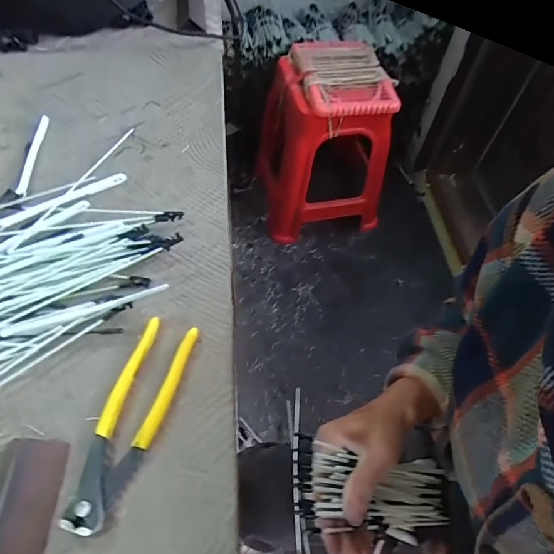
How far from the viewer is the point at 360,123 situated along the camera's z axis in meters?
1.06

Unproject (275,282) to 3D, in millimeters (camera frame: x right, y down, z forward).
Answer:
(-5, 17, 1341)

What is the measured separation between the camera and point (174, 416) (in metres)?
0.33

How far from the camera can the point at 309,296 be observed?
1336 mm

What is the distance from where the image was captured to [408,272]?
1419mm

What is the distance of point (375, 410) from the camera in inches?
13.21

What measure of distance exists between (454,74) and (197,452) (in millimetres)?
1347

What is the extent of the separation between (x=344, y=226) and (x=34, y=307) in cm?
117.2

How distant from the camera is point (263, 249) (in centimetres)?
141.7

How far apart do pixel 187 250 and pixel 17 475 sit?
235mm

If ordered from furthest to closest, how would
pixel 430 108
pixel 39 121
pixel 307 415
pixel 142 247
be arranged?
1. pixel 430 108
2. pixel 307 415
3. pixel 39 121
4. pixel 142 247

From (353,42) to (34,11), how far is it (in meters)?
0.80

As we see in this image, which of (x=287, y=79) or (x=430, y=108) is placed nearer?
(x=287, y=79)

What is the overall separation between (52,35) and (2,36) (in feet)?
0.24

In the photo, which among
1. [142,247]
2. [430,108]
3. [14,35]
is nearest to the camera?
[142,247]

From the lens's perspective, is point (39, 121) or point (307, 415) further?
point (307, 415)

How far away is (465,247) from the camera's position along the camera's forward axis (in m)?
1.61

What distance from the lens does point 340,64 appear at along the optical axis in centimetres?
108.8

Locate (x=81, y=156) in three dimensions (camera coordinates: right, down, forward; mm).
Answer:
(-243, -150, 503)

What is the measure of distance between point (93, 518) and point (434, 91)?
148.4 centimetres

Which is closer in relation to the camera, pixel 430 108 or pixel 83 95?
pixel 83 95

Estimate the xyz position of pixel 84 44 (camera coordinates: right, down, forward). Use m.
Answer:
(-0.312, -0.376, 0.654)

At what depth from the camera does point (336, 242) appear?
1423 millimetres
